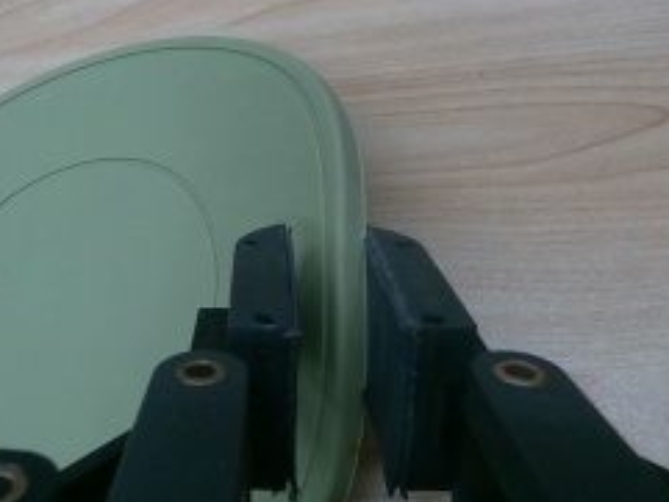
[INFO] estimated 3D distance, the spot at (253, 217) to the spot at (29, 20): 5.1 inches.
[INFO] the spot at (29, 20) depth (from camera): 7.6 inches.
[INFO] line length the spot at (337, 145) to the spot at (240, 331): 2.2 inches.
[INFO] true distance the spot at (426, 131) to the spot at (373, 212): 1.0 inches.
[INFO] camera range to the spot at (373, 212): 5.6 inches.
